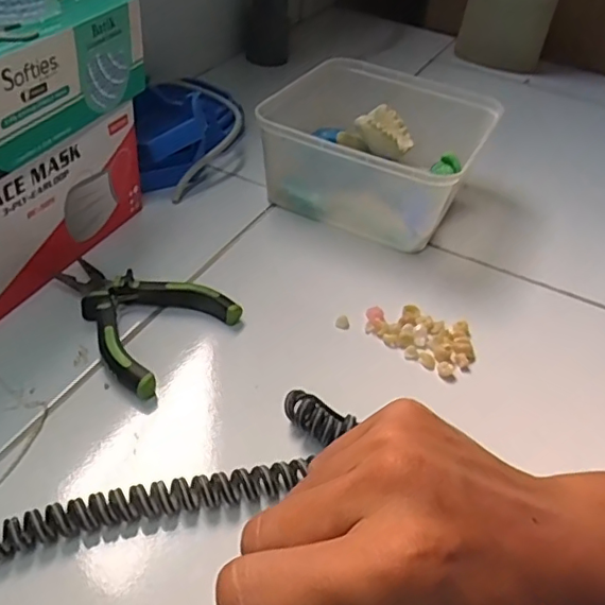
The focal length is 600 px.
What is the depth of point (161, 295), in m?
0.357
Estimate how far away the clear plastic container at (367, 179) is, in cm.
49.7
